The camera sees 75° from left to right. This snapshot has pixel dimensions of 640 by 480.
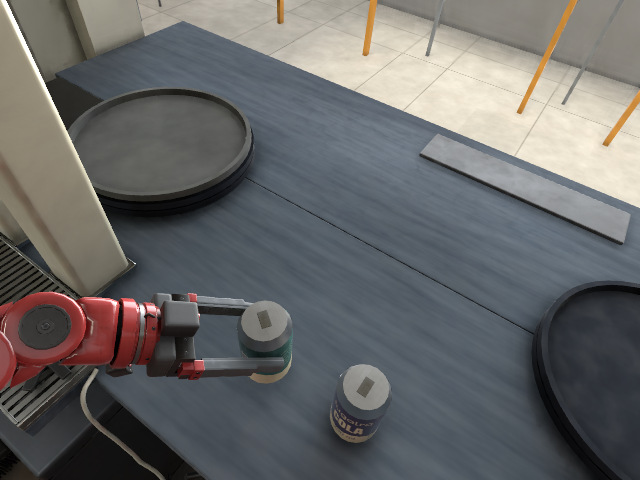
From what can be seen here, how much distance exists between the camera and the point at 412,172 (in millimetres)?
922

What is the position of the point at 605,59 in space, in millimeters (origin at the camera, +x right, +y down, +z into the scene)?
(2306, -1458, 3377)

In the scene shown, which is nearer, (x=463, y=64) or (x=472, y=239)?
(x=472, y=239)

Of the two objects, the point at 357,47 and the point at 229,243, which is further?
the point at 357,47

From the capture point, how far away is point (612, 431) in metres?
0.562

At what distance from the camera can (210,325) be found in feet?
2.129

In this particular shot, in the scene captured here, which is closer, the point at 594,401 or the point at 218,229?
the point at 594,401

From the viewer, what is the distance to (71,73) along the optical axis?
109.3 centimetres

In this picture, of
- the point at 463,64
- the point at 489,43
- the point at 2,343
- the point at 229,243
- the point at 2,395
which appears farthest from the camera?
the point at 489,43

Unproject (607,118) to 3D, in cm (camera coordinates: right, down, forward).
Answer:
(208.3, -88.0, 303.0)

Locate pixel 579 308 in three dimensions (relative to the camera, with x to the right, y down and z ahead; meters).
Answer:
(0.427, 0.113, 0.688)

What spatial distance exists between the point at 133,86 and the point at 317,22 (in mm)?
3158

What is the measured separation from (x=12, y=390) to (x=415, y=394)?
544 millimetres

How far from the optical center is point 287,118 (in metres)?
1.025

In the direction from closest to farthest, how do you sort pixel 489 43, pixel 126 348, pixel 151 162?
pixel 126 348, pixel 151 162, pixel 489 43

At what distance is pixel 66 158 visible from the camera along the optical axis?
512mm

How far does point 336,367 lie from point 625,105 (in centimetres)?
363.5

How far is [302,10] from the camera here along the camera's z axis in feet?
12.880

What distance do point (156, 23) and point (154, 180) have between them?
134.75 inches

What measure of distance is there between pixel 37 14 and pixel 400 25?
11.333ft

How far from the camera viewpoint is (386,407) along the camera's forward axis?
482 millimetres

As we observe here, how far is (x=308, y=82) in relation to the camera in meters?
1.142

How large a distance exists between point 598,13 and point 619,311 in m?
3.556
